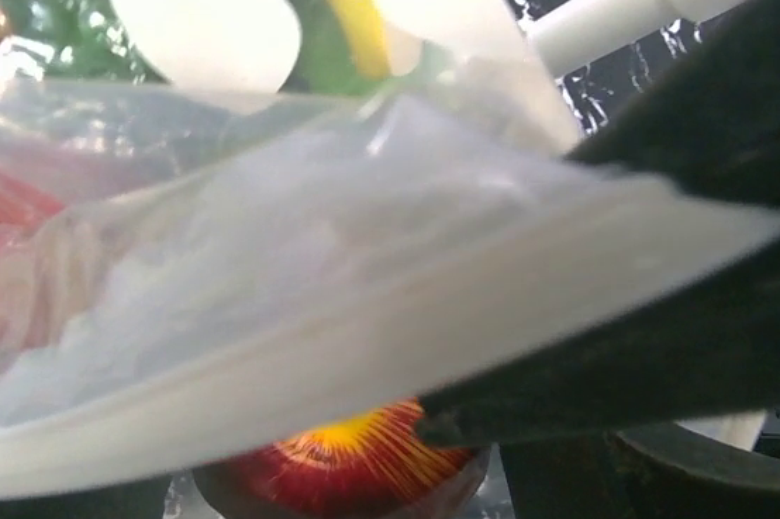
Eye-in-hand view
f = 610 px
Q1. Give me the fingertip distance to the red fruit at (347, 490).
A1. 7.0 cm

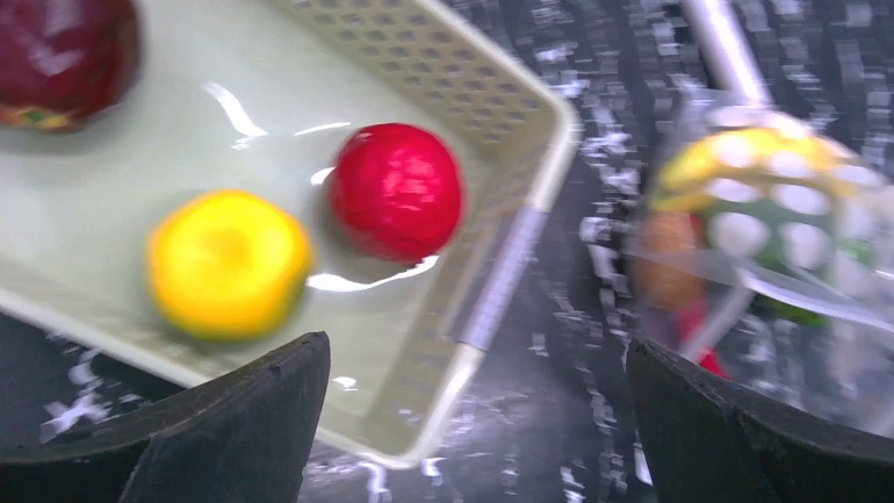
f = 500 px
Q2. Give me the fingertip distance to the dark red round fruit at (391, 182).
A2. 12.0 cm

